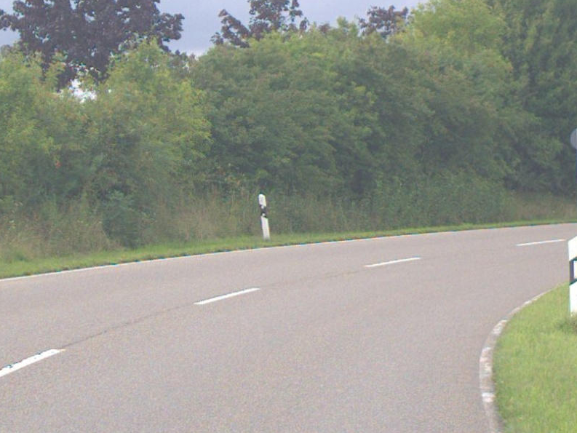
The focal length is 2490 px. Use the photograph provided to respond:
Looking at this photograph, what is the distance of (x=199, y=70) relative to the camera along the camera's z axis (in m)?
60.1

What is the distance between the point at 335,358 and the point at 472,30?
54049 millimetres

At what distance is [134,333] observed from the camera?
80.0 feet

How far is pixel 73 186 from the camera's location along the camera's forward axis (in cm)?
4895

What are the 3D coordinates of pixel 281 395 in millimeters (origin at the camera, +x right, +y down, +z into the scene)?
(-50, 1277, 17946)

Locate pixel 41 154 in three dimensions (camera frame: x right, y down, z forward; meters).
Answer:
(-4.57, -1.14, 46.08)

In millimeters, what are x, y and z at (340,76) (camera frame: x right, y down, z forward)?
(1358, -3601, 64604)

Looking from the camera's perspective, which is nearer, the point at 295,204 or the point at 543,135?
the point at 295,204

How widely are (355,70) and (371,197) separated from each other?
11.1ft

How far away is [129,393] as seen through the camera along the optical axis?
17.9 meters

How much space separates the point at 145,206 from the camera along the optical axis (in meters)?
49.0

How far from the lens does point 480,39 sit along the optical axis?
248 feet

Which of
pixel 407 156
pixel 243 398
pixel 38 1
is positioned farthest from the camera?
pixel 38 1

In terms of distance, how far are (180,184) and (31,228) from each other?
849 cm

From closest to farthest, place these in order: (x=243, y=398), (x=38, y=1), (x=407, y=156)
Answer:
(x=243, y=398) < (x=407, y=156) < (x=38, y=1)

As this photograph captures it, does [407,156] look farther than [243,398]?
Yes

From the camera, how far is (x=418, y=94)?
66.4 meters

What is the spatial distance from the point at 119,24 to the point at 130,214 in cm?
1992

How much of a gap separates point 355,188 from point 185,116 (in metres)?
11.6

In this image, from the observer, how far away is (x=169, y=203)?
51252 millimetres

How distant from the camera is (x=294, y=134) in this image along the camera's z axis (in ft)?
195

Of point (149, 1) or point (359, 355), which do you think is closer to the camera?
point (359, 355)

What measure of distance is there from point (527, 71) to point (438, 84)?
29.0ft
